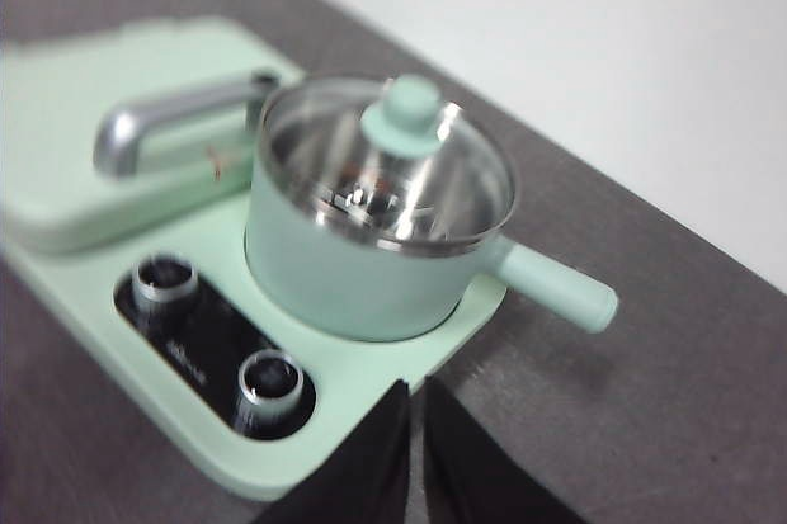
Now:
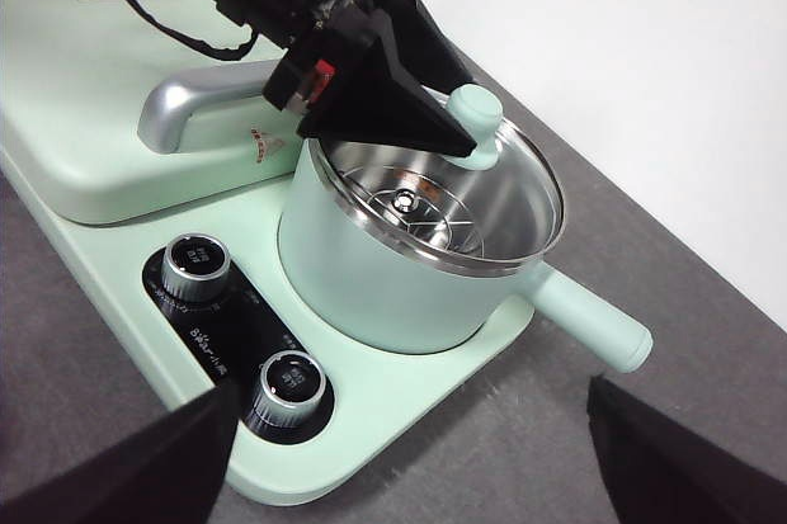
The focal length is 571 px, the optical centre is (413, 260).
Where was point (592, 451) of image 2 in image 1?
[580, 415]
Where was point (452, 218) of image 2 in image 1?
[416, 206]
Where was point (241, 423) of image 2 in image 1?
[225, 426]
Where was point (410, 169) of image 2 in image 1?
[365, 164]
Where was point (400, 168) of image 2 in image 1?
[354, 164]
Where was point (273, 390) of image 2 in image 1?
[252, 390]
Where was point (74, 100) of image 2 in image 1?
[27, 139]
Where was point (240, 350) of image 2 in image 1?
[217, 358]
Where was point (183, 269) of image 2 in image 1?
[152, 288]
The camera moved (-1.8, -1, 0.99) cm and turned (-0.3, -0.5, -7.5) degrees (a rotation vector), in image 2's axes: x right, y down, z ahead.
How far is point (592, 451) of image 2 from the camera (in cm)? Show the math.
Same point in image 1: (580, 415)
Lens distortion: small
Without the rotation = (580, 415) rotated by (0.3, 0.5, 7.5) degrees = (564, 433)
Disparity in x = 564 - 592 = -28 px
Pixels from centre = 564 - 413 = 151 px
Depth = (focal length * move right - pixels from centre * move ahead) / disparity = (571 * (-1.8) - 151 * 0.99) / (-28) = (-1027.8 - 149.49) / (-28) = -1177.29 / (-28) = 42.0 cm
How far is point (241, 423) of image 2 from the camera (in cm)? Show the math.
Same point in image 1: (225, 426)
Lens distortion: small
Without the rotation = (225, 426) rotated by (0.3, 0.5, 7.5) degrees = (211, 397)
Disparity in x = 211 - 241 = -30 px
Pixels from centre = 211 - 413 = -202 px
Depth = (focal length * move right - pixels from centre * move ahead) / disparity = (571 * (-1.8) - (-202) * 0.99) / (-30) = (-1027.8 - (-199.98)) / (-30) = -827.82 / (-30) = 27.6 cm
